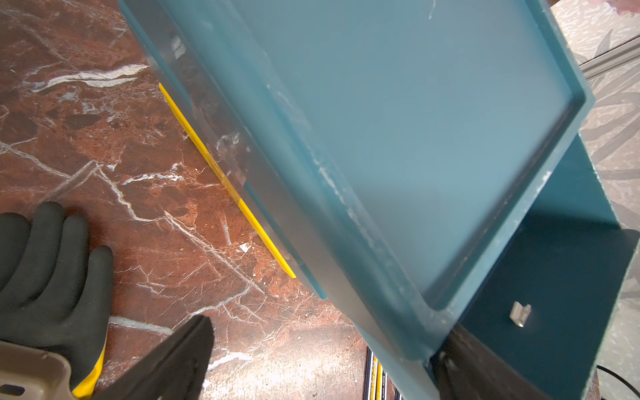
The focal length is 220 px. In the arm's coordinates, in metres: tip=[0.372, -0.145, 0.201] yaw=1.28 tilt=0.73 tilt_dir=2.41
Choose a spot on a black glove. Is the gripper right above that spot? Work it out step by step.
Black glove: at (56, 282)
Going straight down, the gripper lands at: (261, 271)
Offset right in the picture ≈ -0.174 m
Offset up in the picture ≈ 0.002 m
Picture right, in the arm's axes = (cos(yaw), sin(yaw)) = (cos(1.28), sin(1.28)) = (0.287, 0.958)
Picture up, in the arm's axes = (-sin(yaw), cos(yaw)) = (-0.958, 0.287)
Move = offset right × picture right + offset up × picture up = -0.174 × (0.287, 0.958) + 0.002 × (-0.958, 0.287) = (-0.052, -0.166) m
Goal = tip + move = (0.372, -0.145) + (-0.052, -0.166) = (0.320, -0.311) m
Length of the move = √((-0.052)² + (-0.166)²) = 0.174 m
Lined up (within 0.02 m)? 0.174 ≥ 0.02, so no
